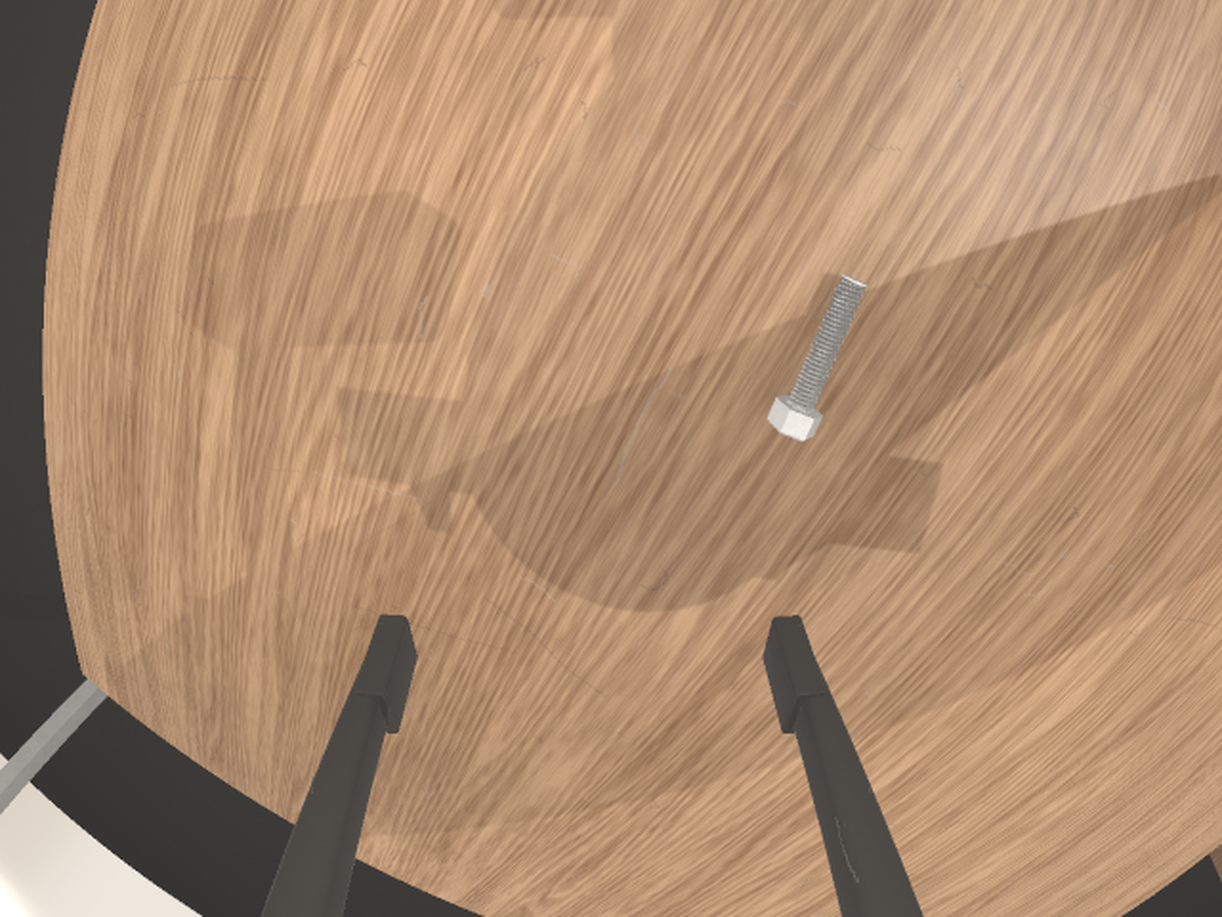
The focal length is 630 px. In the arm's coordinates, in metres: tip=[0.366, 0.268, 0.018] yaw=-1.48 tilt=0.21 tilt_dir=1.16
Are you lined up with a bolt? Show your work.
Bolt: at (816, 365)
Where the gripper would land: (613, 561)
Error right in the picture ≈ 0.041 m
Error up in the picture ≈ 0.055 m
Picture right, in the arm's axes = (cos(yaw), sin(yaw)) = (cos(-1.48), sin(-1.48)) = (0.091, -0.996)
Picture up, in the arm's axes = (-sin(yaw), cos(yaw)) = (0.996, 0.091)
Move = error right × picture right + error up × picture up = 0.041 × (0.091, -0.996) + 0.055 × (0.996, 0.091) = (0.059, -0.036) m
Target = tip + move = (0.366, 0.268) + (0.059, -0.036) = (0.425, 0.232) m
Length of the move = √(0.059² + (-0.036)²) = 0.069 m
Lined up (within 0.02 m)? 0.069 ≥ 0.02, so no
